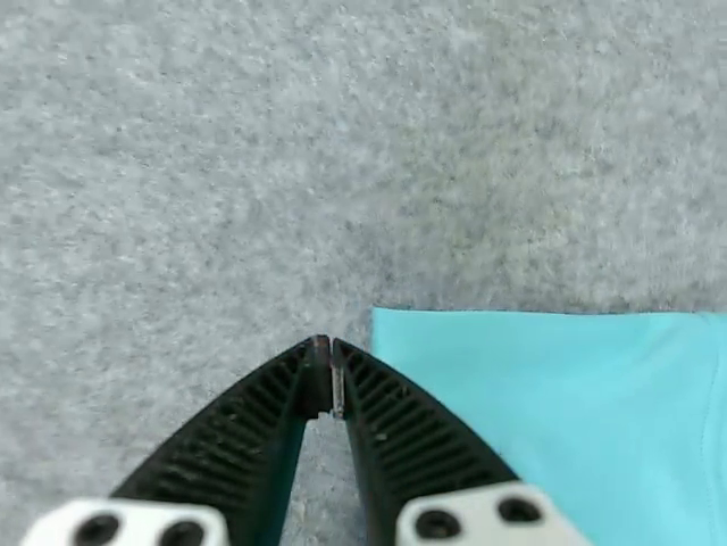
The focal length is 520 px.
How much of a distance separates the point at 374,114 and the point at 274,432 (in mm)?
150

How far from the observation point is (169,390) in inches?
7.39

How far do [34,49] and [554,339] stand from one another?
0.754ft

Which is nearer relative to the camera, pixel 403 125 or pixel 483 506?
pixel 483 506

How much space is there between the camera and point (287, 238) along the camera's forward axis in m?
0.201

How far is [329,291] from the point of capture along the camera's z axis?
0.662 ft

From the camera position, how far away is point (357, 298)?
0.204m

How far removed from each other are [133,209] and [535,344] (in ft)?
0.544

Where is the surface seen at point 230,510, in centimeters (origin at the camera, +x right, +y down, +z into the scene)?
(-1.9, 3.8, 8.1)

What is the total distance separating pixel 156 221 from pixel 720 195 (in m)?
0.252

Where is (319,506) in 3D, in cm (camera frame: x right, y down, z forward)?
(-1.1, 9.0, 19.4)

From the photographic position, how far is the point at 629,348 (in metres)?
0.221

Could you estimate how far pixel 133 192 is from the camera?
191 millimetres

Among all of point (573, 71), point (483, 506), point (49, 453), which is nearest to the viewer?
point (483, 506)

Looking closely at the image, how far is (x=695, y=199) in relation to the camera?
0.787 feet

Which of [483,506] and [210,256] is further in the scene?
[210,256]

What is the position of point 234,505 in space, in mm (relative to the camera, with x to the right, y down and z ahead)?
(-18, 38, 82)

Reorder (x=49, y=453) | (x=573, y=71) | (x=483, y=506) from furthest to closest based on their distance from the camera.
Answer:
1. (x=573, y=71)
2. (x=49, y=453)
3. (x=483, y=506)

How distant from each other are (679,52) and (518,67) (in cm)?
8.6

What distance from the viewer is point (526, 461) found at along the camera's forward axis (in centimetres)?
20.3

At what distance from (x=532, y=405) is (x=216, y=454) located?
152 millimetres

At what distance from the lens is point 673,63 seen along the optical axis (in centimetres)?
24.4
